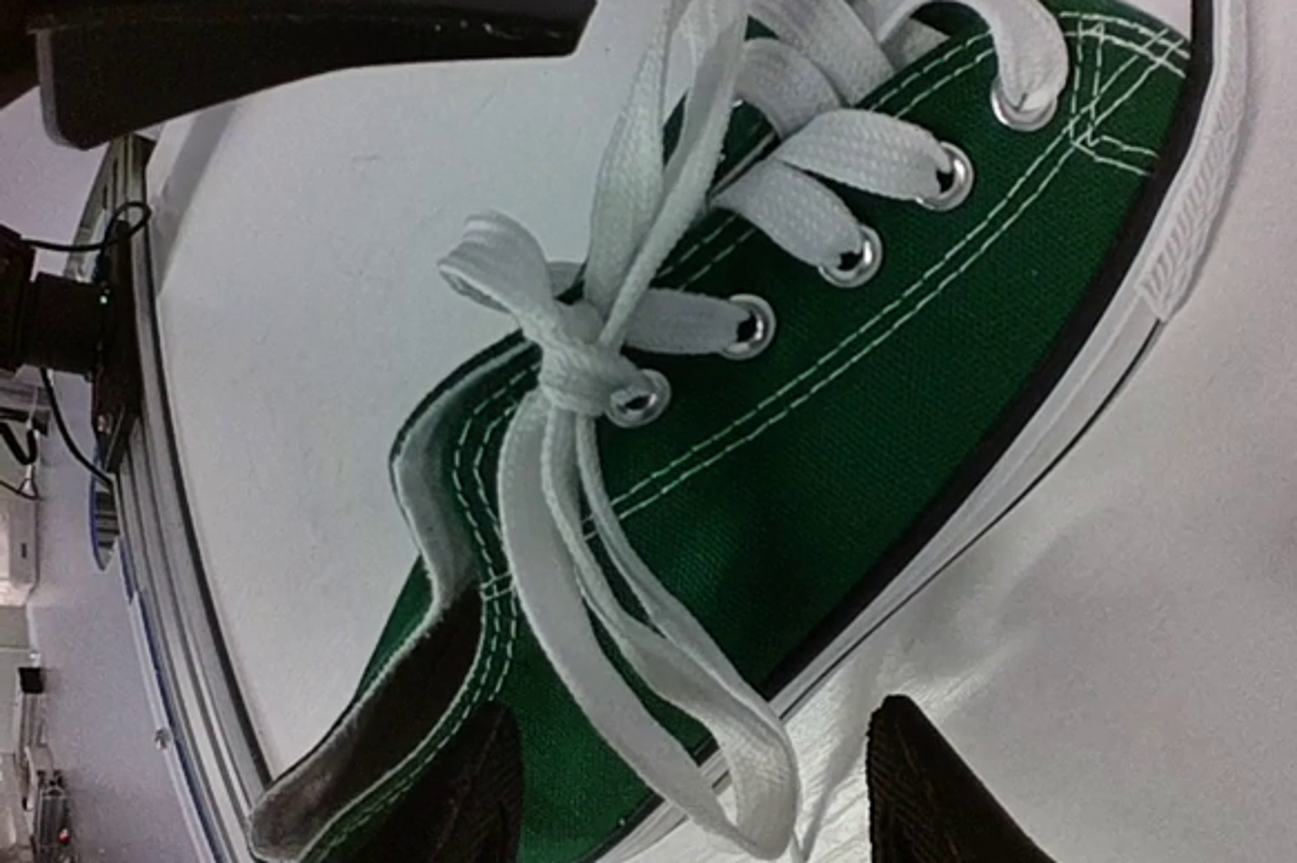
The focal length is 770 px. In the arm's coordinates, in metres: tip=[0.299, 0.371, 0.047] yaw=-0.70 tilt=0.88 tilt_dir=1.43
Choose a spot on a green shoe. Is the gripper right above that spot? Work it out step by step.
Green shoe: pixel (906, 232)
Spot straight below the gripper: (713, 729)
Offset right in the picture: about 0.027 m
Offset up in the picture: about 0.067 m
Picture right, in the arm's axes = (cos(yaw), sin(yaw)) = (cos(-0.70), sin(-0.70)) = (0.765, -0.644)
Picture up, in the arm's axes = (-sin(yaw), cos(yaw)) = (0.644, 0.765)
Move = offset right * picture right + offset up * picture up = 0.027 * (0.765, -0.644) + 0.067 * (0.644, 0.765) = (0.064, 0.034) m
Goal = tip + move = (0.299, 0.371) + (0.064, 0.034) = (0.363, 0.405) m
Length of the move = sqrt(0.064^2 + 0.034^2) = 0.072 m
Lined up (within 0.02 m)? 0.072 >= 0.02, so no
